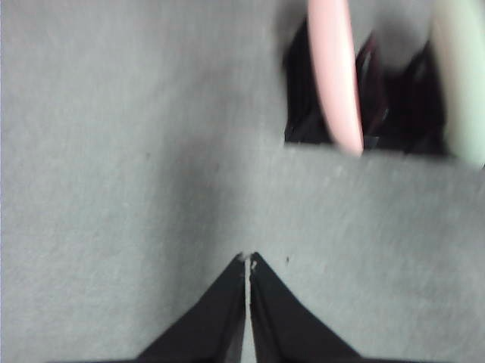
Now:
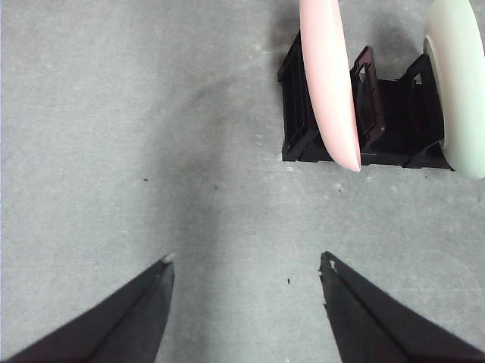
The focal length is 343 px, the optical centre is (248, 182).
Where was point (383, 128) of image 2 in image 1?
[386, 112]
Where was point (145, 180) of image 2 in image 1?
[148, 155]
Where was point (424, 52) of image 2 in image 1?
[429, 40]
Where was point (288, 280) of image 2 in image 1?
[287, 259]
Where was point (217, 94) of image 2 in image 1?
[221, 74]
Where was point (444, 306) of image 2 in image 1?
[442, 290]
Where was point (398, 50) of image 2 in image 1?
[402, 40]
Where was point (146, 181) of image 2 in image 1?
[148, 156]
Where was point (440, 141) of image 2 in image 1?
[442, 129]
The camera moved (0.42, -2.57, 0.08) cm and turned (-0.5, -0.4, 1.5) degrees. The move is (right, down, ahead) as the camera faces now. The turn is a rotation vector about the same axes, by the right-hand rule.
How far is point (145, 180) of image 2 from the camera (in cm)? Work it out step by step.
In image 1: (148, 155)
Lens distortion: small
Without the rotation = (148, 155) rotated by (0.5, 0.4, -1.5) degrees = (150, 155)
Disparity in y = 155 − 180 = -25 px
Pixels from centre = 155 − 182 = -27 px
Depth = (focal length × move down − pixels from centre × move ahead) ÷ disparity = (343 × (-2.57) − (-27) × 0.08) ÷ (-25) = (-881.51 − (-2.16)) ÷ (-25) = -879.35 ÷ (-25) = 35.2 cm
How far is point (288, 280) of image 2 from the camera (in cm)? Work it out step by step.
In image 1: (287, 259)
Lens distortion: small
Without the rotation = (287, 259) rotated by (0.5, 0.4, -1.5) degrees = (291, 255)
Disparity in y = 255 − 280 = -25 px
Pixels from centre = 255 − 182 = 73 px
Depth = (focal length × move down − pixels from centre × move ahead) ÷ disparity = (343 × (-2.57) − 73 × 0.08) ÷ (-25) = (-881.51 − 5.84) ÷ (-25) = -887.35 ÷ (-25) = 35.5 cm
